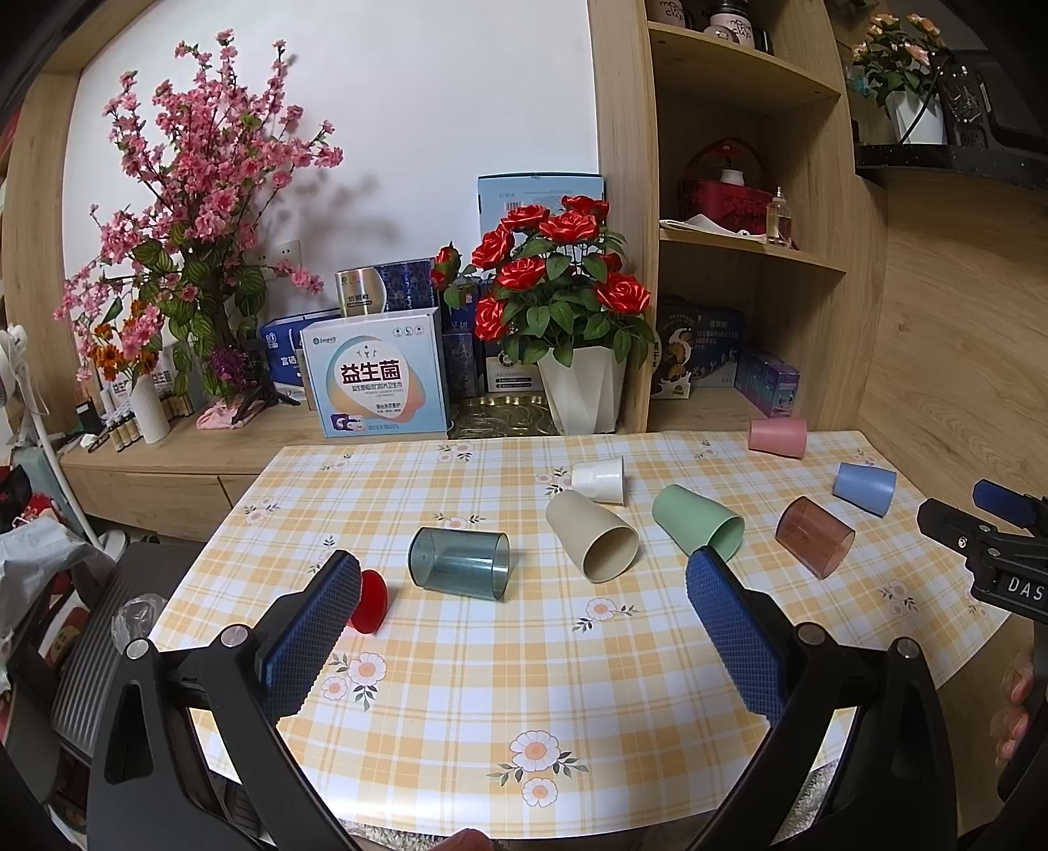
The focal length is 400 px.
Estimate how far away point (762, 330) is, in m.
0.883
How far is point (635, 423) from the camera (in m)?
0.699
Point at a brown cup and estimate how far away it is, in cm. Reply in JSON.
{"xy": [817, 539], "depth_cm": 36.5}
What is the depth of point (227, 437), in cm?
82.0
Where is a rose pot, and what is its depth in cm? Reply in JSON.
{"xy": [583, 394], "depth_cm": 67.8}
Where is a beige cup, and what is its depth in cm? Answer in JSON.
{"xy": [580, 521], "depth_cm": 41.8}
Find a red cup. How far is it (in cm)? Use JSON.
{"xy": [784, 435], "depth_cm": 59.1}
